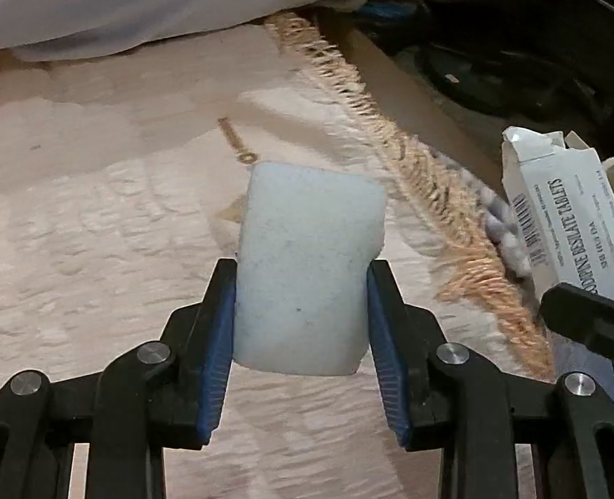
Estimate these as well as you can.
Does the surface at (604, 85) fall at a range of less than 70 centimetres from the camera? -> No.
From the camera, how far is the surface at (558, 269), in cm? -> 14.1 centimetres.
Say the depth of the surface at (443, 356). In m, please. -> 0.082 metres.
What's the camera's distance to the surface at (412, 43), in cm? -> 118.5 centimetres.
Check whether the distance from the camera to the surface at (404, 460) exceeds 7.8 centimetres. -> Yes.
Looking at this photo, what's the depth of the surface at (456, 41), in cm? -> 122.0 centimetres.
